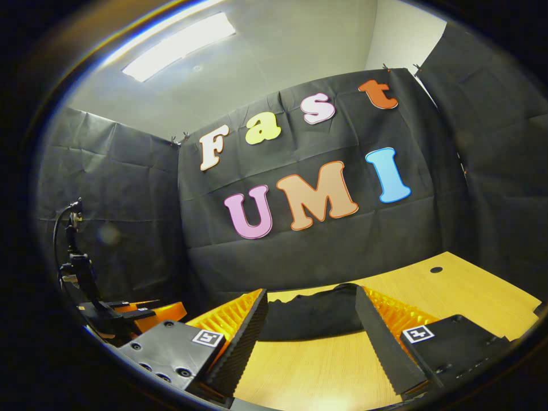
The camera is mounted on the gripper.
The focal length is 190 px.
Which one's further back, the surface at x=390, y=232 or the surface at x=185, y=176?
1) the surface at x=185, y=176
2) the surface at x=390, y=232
1)
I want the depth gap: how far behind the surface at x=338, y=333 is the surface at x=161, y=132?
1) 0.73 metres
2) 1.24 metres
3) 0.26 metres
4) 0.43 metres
2)
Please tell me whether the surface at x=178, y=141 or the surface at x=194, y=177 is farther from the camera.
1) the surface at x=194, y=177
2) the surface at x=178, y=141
2)
